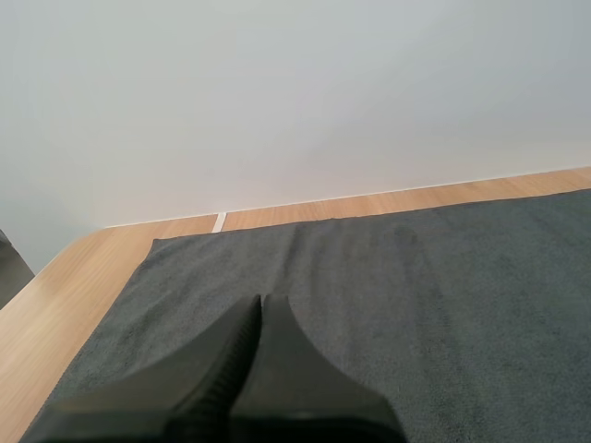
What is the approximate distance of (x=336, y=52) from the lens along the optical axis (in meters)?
0.397

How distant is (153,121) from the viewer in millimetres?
440

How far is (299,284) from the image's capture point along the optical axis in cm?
34.2

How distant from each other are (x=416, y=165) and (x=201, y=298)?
0.310m

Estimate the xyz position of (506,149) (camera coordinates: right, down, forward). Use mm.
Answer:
(260, -89, 453)

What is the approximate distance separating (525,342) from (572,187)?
26.9cm

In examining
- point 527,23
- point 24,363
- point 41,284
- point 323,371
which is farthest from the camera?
point 41,284

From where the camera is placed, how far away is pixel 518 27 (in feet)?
1.254

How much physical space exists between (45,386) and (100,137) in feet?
0.964

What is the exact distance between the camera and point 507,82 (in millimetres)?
412

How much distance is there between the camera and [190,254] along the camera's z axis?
0.419 m

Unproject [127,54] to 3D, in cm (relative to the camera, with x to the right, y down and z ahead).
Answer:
(-19.6, -18.5, 40.1)

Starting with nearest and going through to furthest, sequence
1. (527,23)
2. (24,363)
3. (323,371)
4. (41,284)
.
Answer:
(323,371) < (24,363) < (527,23) < (41,284)

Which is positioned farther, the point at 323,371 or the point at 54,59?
the point at 54,59

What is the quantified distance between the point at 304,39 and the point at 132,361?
0.358 metres

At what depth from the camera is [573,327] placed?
0.848 ft

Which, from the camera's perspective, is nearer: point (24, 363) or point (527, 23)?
point (24, 363)

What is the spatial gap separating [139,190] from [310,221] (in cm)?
24.2

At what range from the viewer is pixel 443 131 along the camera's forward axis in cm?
44.3

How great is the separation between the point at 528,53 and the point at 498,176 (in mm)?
149

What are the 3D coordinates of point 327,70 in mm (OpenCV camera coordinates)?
(29, -169, 408)

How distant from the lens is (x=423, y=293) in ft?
1.005

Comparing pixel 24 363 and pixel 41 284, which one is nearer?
pixel 24 363
